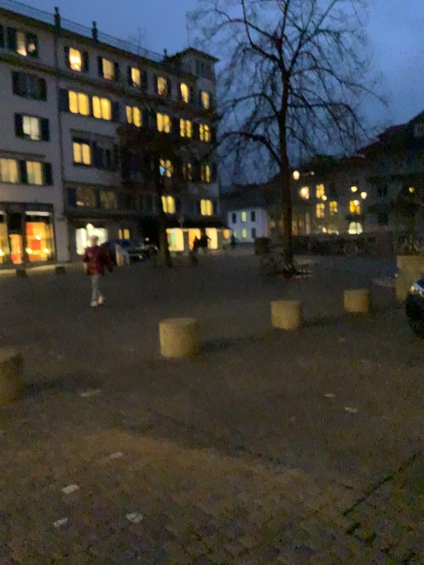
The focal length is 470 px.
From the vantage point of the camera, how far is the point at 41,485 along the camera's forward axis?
2.72m

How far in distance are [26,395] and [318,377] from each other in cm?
286

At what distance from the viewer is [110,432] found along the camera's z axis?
3490 mm

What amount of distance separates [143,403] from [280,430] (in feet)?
4.19

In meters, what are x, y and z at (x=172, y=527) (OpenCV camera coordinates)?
(-0.19, 1.20, 2.27)

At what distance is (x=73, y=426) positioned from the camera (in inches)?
143

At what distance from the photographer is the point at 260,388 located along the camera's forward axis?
15.0 feet

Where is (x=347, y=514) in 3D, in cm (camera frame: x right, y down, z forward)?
(68, 120, 239)

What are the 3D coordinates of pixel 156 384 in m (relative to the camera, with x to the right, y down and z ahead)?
(-0.54, 1.08, 4.73)

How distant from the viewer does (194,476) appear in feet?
9.16

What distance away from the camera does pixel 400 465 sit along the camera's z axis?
2.89 metres

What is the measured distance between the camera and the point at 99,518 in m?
2.36

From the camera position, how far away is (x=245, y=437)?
11.2ft

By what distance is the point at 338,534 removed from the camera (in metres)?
2.23
